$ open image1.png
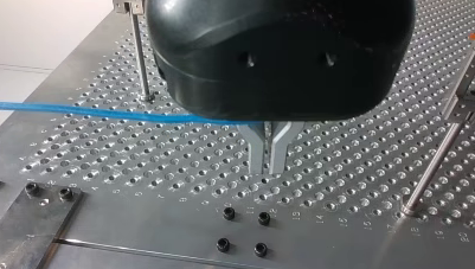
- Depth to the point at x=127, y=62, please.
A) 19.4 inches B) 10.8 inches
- A)
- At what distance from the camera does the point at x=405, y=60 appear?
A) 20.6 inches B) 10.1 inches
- A)
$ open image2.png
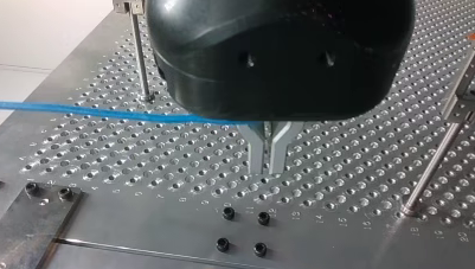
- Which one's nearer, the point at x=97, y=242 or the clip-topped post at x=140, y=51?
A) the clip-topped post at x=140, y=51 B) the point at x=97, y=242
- B)
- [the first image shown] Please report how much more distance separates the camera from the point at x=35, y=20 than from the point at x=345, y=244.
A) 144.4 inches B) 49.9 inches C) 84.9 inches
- B)
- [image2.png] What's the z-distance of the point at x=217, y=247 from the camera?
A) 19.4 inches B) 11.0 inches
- B)
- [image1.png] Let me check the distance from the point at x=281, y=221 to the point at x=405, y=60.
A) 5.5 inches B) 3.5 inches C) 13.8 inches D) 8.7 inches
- C)
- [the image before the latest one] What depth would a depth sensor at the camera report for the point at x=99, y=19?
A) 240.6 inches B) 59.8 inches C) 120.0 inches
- B)
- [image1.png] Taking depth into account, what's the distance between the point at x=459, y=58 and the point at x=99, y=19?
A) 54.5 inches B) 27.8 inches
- A)
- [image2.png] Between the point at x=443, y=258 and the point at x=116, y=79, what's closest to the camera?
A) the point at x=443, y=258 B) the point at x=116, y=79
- A)
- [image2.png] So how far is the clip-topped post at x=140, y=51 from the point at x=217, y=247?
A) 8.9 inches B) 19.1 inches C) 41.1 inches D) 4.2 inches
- A)
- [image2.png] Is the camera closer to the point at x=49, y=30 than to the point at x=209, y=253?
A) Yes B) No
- B)
